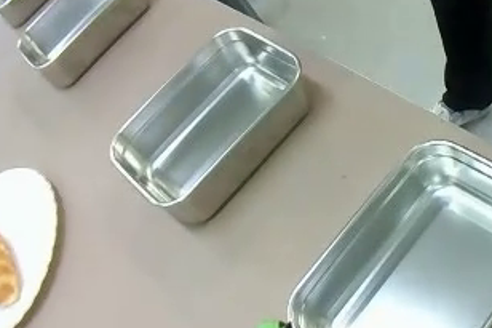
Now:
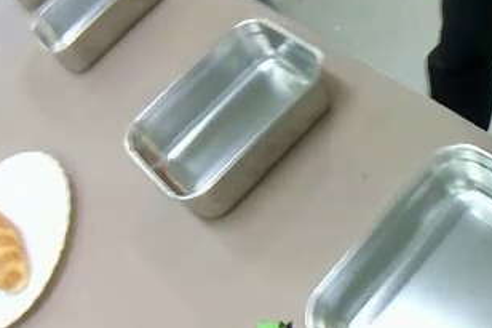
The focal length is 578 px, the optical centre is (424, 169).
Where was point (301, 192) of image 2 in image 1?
[282, 195]
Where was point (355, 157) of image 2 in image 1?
[334, 158]
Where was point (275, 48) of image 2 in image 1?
[255, 56]
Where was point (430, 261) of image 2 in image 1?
[409, 257]
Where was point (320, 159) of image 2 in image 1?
[300, 161]
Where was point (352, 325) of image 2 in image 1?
[334, 322]
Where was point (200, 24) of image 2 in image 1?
[181, 35]
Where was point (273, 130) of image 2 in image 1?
[253, 134]
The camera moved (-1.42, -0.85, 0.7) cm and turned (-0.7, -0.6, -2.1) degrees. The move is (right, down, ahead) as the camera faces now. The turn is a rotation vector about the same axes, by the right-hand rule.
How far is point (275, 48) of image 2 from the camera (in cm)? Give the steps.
In image 1: (255, 56)
Lens distortion: too large to triangulate
Depth ≈ 56.2 cm
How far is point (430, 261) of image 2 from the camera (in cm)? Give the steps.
In image 1: (409, 257)
Lens distortion: small
With the camera's turn undone = (409, 257) rotated by (0.7, 0.6, 2.1) degrees = (412, 249)
Shift in x = 412 − 430 = -18 px
Pixels from centre = 412 − 424 = -12 px
Depth = (focal length × move right − pixels from centre × move ahead) ÷ shift = (578 × (-1.42) − (-12) × 0.7) ÷ (-18) = (-820.76 − (-8.4)) ÷ (-18) = -812.36 ÷ (-18) = 45.1 cm
